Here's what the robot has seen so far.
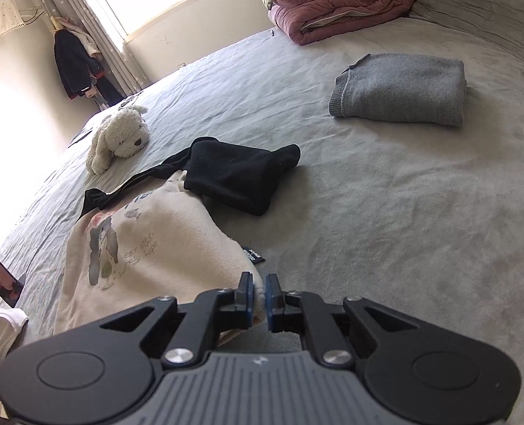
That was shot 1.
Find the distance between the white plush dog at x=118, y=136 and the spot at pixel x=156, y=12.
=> 225.4 centimeters
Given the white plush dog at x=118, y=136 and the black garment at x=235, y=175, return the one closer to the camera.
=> the black garment
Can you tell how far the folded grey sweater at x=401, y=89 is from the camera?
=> 28.9 centimeters
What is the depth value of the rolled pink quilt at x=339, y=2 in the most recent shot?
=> 64.9 centimeters
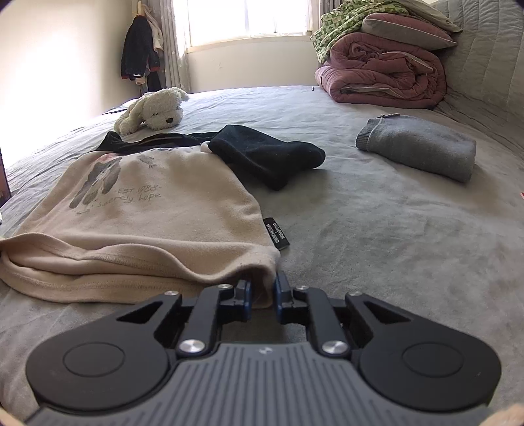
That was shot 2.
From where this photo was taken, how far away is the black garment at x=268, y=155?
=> 27.3 centimeters
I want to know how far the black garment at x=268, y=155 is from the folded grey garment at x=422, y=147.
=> 22.8 centimeters
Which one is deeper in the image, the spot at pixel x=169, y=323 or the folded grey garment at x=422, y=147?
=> the folded grey garment at x=422, y=147
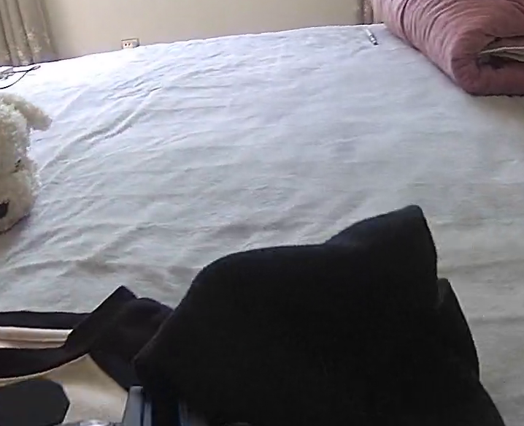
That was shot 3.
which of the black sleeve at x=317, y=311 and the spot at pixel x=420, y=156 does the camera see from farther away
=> the spot at pixel x=420, y=156
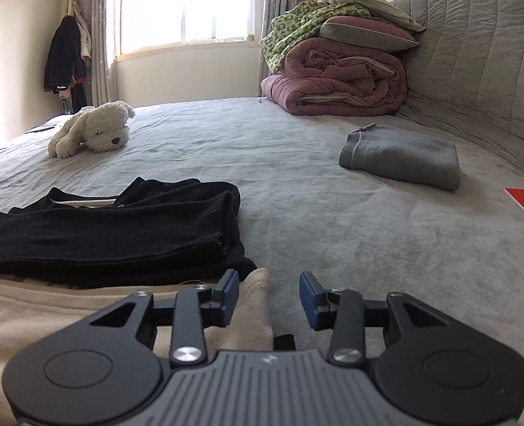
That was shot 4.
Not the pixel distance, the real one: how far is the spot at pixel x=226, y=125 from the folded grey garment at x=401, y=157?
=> 49.5 centimeters
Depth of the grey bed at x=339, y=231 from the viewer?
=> 25.1 centimeters
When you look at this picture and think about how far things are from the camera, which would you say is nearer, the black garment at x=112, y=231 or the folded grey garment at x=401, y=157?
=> the black garment
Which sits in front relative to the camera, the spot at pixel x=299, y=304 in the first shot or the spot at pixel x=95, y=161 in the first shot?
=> the spot at pixel x=299, y=304 in the first shot
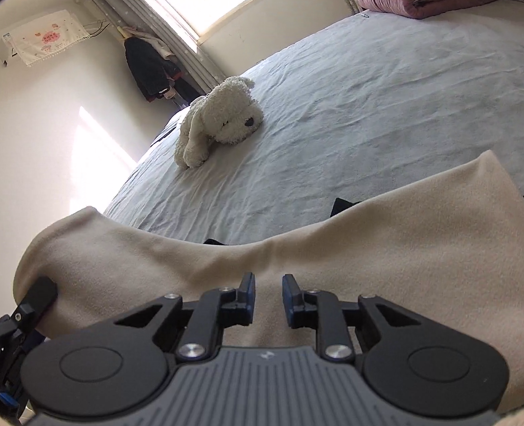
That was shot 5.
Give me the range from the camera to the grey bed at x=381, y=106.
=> 27.1 centimeters
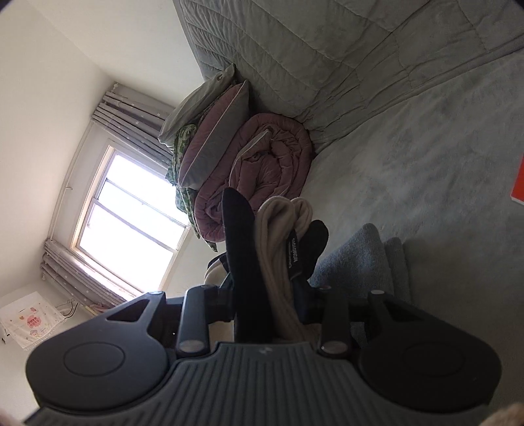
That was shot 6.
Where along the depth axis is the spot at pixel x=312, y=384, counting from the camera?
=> 4.4 centimeters
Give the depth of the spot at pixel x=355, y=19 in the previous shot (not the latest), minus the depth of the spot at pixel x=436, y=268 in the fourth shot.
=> 60.3 centimeters
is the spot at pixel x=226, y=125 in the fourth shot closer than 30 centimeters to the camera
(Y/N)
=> N
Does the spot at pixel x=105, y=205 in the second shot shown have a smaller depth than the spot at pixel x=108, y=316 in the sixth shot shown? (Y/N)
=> N
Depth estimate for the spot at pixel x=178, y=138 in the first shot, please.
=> 57.0 centimeters
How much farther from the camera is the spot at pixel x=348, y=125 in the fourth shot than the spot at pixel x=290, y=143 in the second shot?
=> 41.4 centimeters
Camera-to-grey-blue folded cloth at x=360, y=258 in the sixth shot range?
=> 15.6 centimeters
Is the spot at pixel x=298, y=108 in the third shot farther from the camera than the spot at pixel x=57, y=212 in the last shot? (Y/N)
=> N
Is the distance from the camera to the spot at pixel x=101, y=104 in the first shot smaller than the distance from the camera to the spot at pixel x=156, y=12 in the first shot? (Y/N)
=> N
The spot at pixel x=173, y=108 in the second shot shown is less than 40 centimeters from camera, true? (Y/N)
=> N
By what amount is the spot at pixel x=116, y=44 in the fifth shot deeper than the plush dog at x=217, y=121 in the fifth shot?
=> 141.0 centimeters
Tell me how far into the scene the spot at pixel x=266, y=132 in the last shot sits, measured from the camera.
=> 74.2 centimeters
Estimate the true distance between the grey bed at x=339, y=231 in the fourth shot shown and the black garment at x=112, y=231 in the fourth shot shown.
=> 21.7 centimeters
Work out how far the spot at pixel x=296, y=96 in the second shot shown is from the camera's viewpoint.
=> 93.0 centimeters
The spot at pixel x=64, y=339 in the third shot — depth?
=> 29.0 centimeters
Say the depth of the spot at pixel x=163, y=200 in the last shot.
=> 251.8 centimeters
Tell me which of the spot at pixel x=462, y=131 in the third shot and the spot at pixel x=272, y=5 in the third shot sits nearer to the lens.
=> the spot at pixel x=462, y=131 in the third shot
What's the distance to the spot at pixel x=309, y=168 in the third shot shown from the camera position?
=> 49.3 centimeters
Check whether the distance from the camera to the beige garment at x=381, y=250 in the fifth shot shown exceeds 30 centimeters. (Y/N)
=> N
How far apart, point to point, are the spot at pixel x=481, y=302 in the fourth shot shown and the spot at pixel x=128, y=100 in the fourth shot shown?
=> 281.4 centimeters
